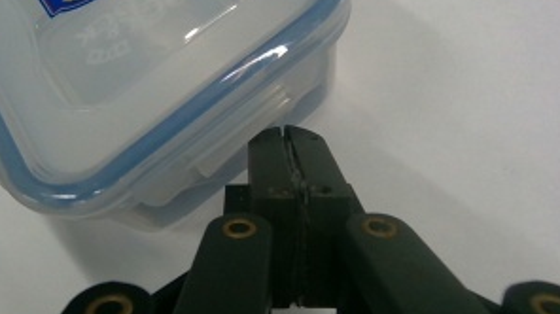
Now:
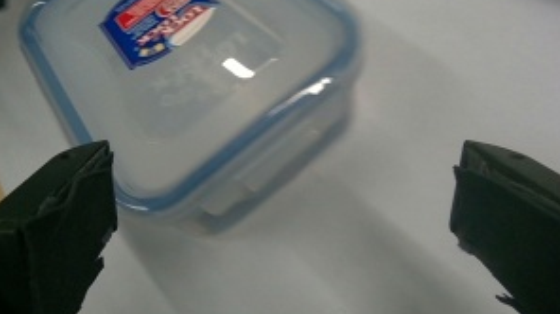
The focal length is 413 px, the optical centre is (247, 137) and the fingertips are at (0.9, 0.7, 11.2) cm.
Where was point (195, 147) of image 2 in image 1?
[133, 117]
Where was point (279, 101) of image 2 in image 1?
[241, 58]
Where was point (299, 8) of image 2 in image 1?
out of view
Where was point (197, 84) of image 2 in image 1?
[136, 36]
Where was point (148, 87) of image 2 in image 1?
[72, 40]
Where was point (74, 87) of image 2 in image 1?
out of view
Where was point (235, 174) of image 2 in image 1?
[182, 154]
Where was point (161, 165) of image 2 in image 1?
[86, 140]
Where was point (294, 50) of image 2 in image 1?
out of view
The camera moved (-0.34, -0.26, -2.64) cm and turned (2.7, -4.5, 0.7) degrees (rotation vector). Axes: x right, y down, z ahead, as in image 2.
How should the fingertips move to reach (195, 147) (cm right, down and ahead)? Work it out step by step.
Match in image 1: (133, 117)
Lens distortion: small
Corrected for the turn = (133, 117) rotated by (-2.7, 4.5, -0.7) degrees = (167, 138)
Parallax in x = 167 - 195 = -28 px
Pixels from centre = 167 - 247 = -80 px
Depth = (focal length * move right - pixels from centre * move ahead) / parallax = (413 * (-0.34) - (-80) * (-2.64)) / (-28) = (-140.42 - 211.2) / (-28) = -351.62 / (-28) = 12.6 cm
Right of the camera = (x - centre x) * depth / focal length = (195 - 247) * 12.6 / 413 = -1.6 cm
Down from the camera = (y - centre y) * depth / focal length = (147 - 137) * 12.6 / 413 = 0.3 cm
Offset = (right, down, depth) - fingertips = (-1.6, 0.3, 12.6) - (0.9, 0.7, 11.2) = (-2.5, -0.4, 1.4) cm
If I closed now, would that point be between the fingertips? maybe
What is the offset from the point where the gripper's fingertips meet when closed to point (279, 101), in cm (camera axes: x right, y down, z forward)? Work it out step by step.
Match in image 1: (241, 58)
Lens distortion: small
Corrected for the turn = (241, 58) rotated by (-2.7, 4.5, -0.7) degrees = (273, 78)
Parallax in y = 78 - 101 = -23 px
Pixels from centre = 78 - 137 = -59 px
Depth = (focal length * move down - pixels from centre * move ahead) / parallax = (413 * (-0.26) - (-59) * (-2.64)) / (-23) = (-107.38 - 155.76) / (-23) = -263.14 / (-23) = 11.4 cm
Right of the camera = (x - centre x) * depth / focal length = (279 - 247) * 11.4 / 413 = 0.9 cm
Down from the camera = (y - centre y) * depth / focal length = (101 - 137) * 11.4 / 413 = -1.0 cm
Offset = (right, down, depth) - fingertips = (0.9, -1.0, 11.4) - (0.9, 0.7, 11.2) = (0.0, -1.7, 0.2) cm
If I closed now, would that point be between the fingertips? maybe
